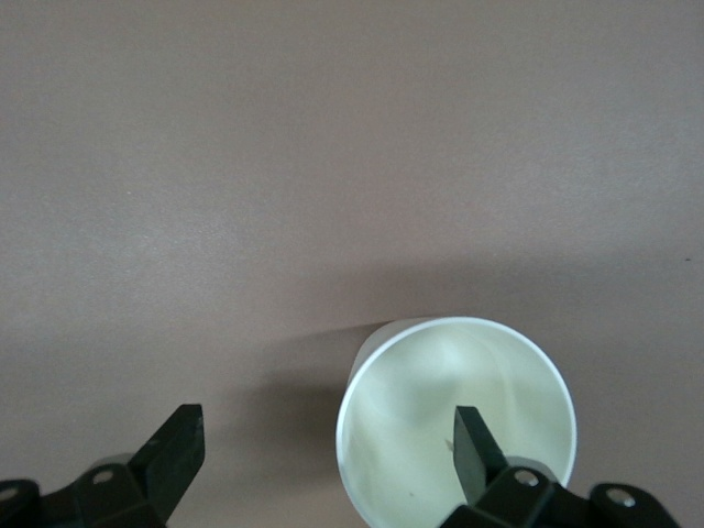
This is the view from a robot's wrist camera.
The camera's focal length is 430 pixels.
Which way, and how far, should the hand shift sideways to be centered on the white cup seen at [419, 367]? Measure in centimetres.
right: 4.3 centimetres

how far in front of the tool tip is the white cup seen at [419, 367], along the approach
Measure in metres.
0.053 metres

